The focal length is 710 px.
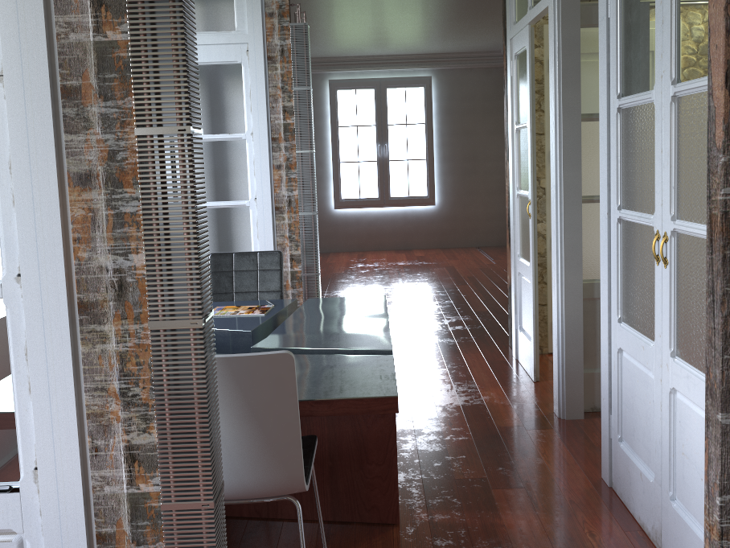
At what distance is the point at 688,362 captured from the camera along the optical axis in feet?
7.38

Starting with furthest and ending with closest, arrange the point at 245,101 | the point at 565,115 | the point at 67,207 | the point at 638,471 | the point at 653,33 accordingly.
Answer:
the point at 245,101 → the point at 565,115 → the point at 638,471 → the point at 653,33 → the point at 67,207

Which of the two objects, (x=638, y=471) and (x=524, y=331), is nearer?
(x=638, y=471)

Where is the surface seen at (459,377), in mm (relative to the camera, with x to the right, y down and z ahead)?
(612, 664, 4643)

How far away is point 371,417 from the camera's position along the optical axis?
277cm

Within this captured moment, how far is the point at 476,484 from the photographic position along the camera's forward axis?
3.13 meters

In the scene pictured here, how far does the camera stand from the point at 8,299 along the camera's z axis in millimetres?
1541

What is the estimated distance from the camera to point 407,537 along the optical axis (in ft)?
8.98

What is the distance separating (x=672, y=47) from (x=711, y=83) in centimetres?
92

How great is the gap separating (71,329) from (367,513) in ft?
5.43

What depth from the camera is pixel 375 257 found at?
34.2 feet

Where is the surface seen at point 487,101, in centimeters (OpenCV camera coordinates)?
(190, -267, 1088)

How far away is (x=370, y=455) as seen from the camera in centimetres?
280

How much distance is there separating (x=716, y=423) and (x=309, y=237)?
3.35 meters

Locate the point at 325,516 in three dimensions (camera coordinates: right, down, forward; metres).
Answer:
(-0.16, 0.95, 2.87)

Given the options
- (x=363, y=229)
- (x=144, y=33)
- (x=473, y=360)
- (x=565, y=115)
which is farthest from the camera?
(x=363, y=229)

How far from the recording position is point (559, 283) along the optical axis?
3.72 metres

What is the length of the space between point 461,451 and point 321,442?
938 millimetres

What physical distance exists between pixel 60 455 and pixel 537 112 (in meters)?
4.02

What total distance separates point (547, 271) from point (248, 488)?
340cm

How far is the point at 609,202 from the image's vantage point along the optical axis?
286 centimetres

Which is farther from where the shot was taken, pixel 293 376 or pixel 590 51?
pixel 590 51

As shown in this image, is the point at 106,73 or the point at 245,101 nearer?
the point at 106,73
